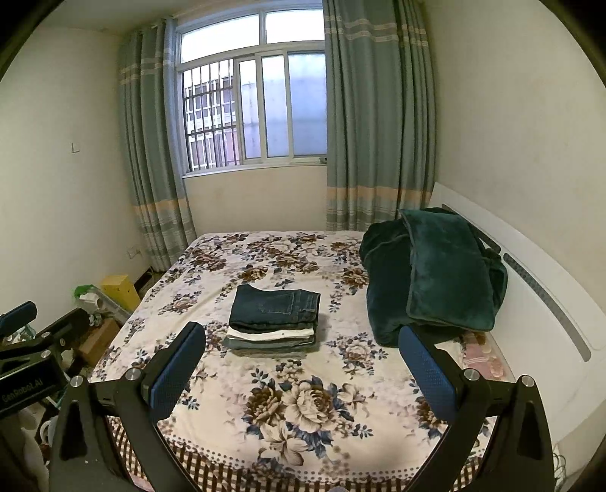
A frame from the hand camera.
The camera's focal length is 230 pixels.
I need to know if the point at column 288, row 250 is closer than 300 cm to the camera. Write 1 for yes and 0 for no. 1
Give me the depth of the point at column 120, row 130. Give it in centimetres. Tell me briefly. Roughly 161 cm from the viewpoint.
How far from the camera would you say the point at column 396, row 185 is (centimetres)? Tell me briefly. Maybe 174 cm.
What is the distance between the point at column 120, row 130 and the point at column 345, row 245, measured point to point (centimetres)? Tell me briefly. roughly 253 cm
